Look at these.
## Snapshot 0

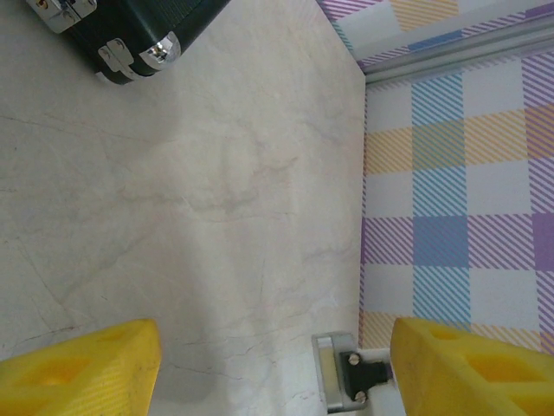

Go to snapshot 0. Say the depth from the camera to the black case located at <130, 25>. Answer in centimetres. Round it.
Roughly 16 centimeters.

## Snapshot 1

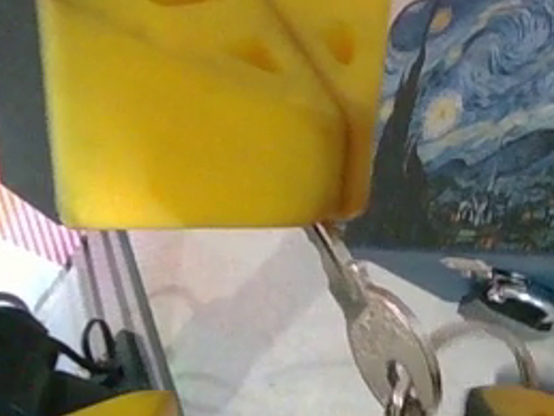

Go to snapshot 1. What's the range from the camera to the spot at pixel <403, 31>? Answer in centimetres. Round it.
Roughly 39 centimeters.

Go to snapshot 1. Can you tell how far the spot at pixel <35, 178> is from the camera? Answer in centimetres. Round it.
Roughly 11 centimeters.

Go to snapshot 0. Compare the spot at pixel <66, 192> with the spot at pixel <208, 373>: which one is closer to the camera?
The spot at pixel <66, 192>.

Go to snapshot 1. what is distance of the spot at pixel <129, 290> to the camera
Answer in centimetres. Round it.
Roughly 71 centimeters.

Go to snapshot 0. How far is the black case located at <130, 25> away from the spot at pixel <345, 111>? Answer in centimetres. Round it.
Roughly 45 centimeters.

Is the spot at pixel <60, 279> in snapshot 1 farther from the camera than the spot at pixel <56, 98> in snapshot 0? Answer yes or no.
Yes.

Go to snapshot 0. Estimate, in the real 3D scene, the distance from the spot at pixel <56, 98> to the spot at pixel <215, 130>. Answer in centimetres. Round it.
Roughly 13 centimeters.

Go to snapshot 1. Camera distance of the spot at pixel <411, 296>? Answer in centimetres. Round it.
Roughly 43 centimeters.

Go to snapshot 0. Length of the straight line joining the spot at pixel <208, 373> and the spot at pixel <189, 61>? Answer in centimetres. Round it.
Roughly 25 centimeters.

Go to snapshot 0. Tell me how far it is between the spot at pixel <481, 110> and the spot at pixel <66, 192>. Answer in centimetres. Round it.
Roughly 65 centimeters.

